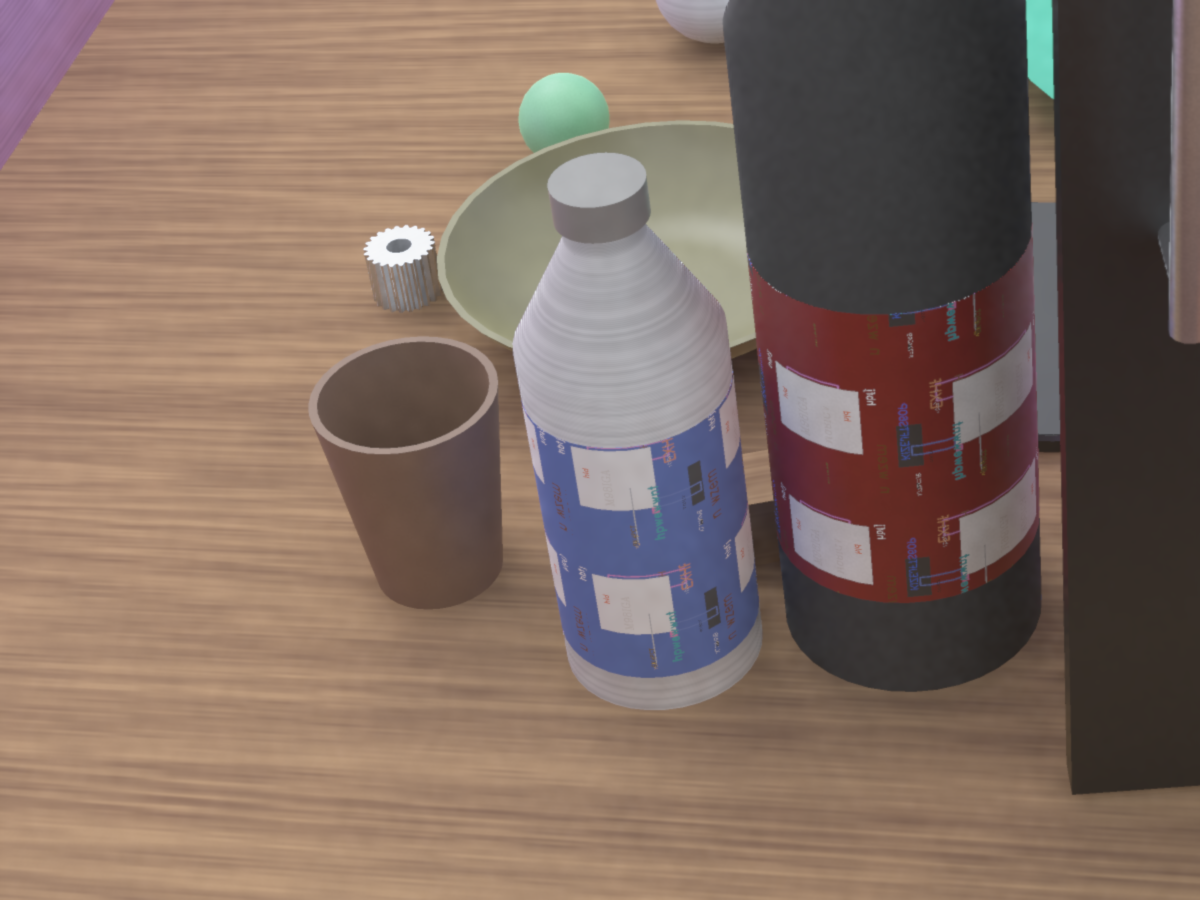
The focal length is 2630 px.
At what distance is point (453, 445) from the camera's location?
88.5cm

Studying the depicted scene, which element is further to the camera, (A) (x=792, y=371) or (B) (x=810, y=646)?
(B) (x=810, y=646)

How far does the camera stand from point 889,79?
72.9cm

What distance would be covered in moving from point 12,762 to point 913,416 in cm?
33.4

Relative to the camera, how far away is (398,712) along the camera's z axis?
89.7 cm

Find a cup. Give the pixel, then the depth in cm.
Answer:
(424, 488), 89.2 cm

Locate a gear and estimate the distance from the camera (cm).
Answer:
(403, 269), 107.0 cm

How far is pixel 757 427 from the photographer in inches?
39.16

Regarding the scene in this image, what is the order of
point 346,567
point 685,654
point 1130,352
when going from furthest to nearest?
point 346,567
point 685,654
point 1130,352

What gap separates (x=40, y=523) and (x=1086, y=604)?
424 mm

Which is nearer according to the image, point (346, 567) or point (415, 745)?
point (415, 745)

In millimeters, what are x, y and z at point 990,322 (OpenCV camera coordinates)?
(118, -38, 791)

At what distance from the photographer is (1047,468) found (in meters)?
0.955

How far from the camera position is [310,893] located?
83.6cm

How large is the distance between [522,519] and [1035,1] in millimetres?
384

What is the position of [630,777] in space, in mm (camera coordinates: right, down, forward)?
(10, 107, 859)

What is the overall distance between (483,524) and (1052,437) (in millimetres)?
211

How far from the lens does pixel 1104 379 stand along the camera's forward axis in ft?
2.374

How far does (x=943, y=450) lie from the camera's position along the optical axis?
811 mm
